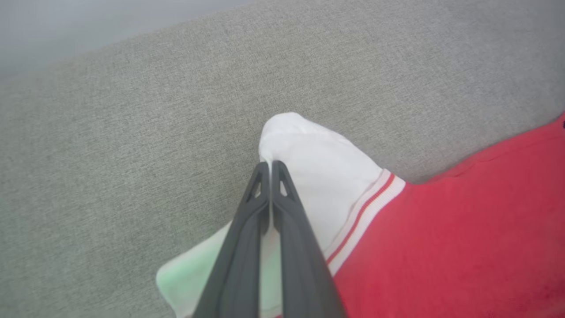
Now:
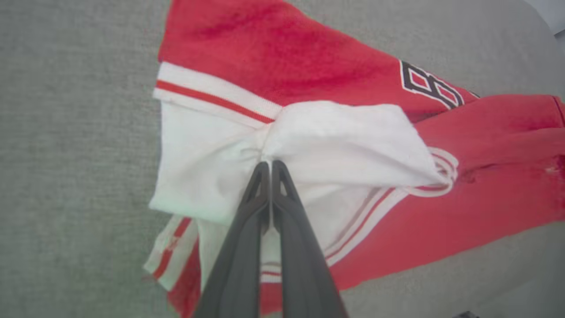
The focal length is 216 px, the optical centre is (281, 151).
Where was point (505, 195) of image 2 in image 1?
out of view
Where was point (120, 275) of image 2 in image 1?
out of view
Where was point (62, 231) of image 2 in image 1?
out of view
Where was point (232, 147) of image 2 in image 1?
out of view
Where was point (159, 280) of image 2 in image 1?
out of view
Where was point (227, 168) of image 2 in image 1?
out of view
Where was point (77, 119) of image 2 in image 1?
out of view
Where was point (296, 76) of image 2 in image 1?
out of view
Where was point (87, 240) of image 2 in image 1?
out of view
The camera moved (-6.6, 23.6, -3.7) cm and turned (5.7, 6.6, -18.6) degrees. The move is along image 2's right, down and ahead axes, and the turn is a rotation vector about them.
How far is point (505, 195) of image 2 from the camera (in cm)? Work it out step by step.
Match in image 1: out of view, so can't triangulate
Estimated depth ≈ 18.8 cm
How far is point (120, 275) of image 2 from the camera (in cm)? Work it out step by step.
Match in image 1: out of view, so can't triangulate
Estimated depth ≈ 9.9 cm
